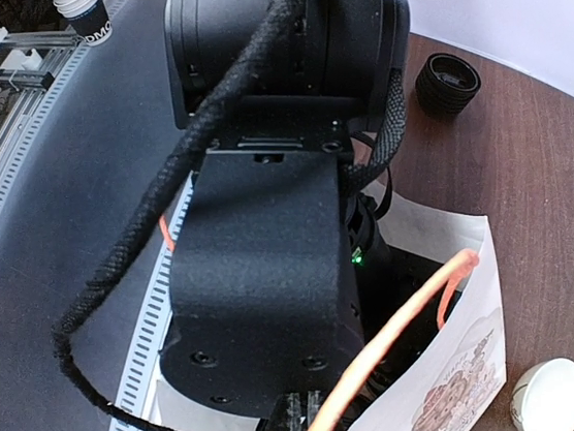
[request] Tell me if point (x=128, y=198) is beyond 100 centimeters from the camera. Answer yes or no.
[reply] No
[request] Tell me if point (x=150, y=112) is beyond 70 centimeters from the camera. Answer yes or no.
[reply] No
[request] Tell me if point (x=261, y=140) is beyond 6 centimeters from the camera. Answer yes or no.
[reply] Yes
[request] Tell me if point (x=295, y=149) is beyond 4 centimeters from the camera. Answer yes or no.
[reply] Yes
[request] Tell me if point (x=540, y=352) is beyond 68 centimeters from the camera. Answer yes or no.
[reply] No
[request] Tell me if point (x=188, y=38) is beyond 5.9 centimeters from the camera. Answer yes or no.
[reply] Yes
